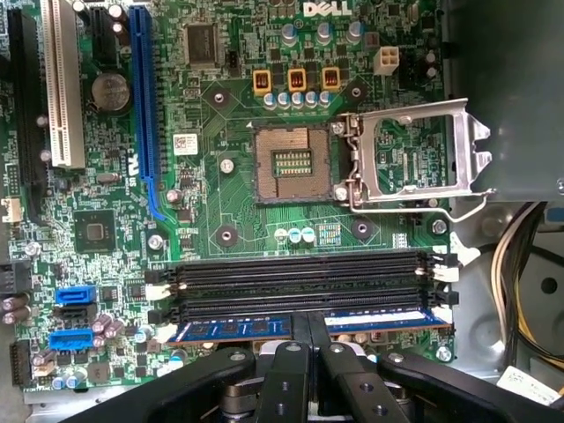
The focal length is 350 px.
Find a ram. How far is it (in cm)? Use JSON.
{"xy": [229, 330], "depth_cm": 17.4}
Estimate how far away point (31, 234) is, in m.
0.188
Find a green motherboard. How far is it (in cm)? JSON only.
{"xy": [219, 203], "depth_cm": 19.0}
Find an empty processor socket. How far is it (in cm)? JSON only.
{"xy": [293, 163], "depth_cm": 19.0}
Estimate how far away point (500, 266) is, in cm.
19.6
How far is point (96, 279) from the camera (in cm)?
19.0
